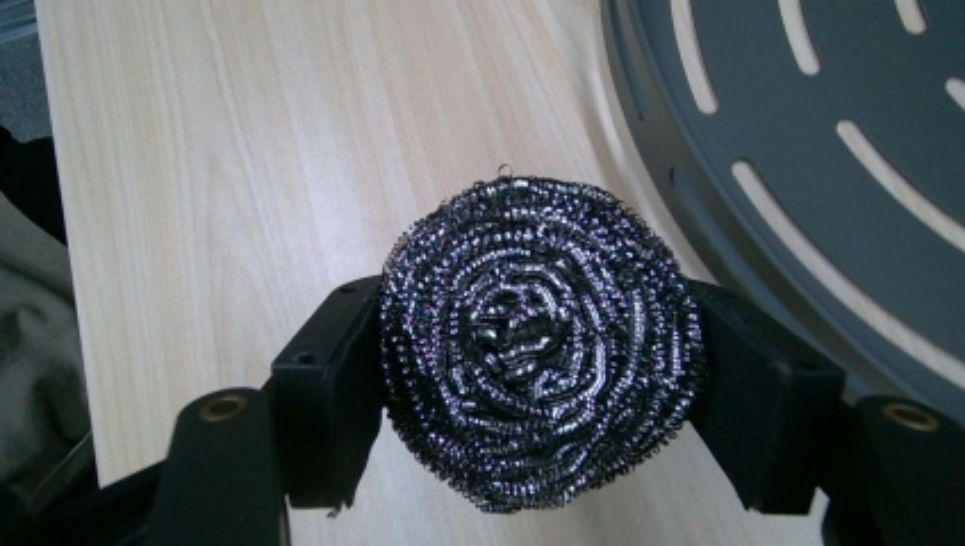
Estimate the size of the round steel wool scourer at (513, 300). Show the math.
Physical size ≈ 4.8 cm
Endpoints: (460, 194), (605, 483)
Size in pixels = √((605 - 460)² + (483 - 194)²) = 323 px
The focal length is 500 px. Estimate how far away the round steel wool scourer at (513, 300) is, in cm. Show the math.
Depth = focal length × physical size / size in pixels = 500 × 4.8 / 323 = 7.4 cm
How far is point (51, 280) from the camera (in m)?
0.299
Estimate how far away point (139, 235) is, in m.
0.203
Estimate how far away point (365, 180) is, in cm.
19.7
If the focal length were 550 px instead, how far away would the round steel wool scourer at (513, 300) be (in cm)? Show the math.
Depth = focal length × physical size / size in pixels = 550 × 4.8 / 323 = 8.2 cm
